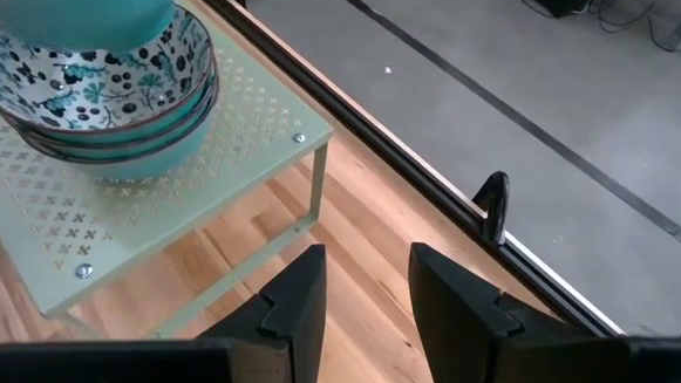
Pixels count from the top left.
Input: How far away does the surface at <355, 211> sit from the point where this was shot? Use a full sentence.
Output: In camera coordinates, the surface at <355, 211> has a depth of 45.2 cm.
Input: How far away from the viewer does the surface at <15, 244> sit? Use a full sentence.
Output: From the lens, the surface at <15, 244> is about 22.9 cm away.
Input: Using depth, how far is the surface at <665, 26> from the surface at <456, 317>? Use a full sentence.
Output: The direct distance between the surface at <665, 26> and the surface at <456, 317> works out to 345.6 cm.
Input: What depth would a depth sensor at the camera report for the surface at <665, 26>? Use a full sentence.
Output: The depth of the surface at <665, 26> is 254.2 cm.
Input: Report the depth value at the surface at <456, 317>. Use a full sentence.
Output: The surface at <456, 317> appears at a camera distance of 7.2 cm.
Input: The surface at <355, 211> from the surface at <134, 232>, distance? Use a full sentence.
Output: The surface at <355, 211> and the surface at <134, 232> are 25.8 cm apart.
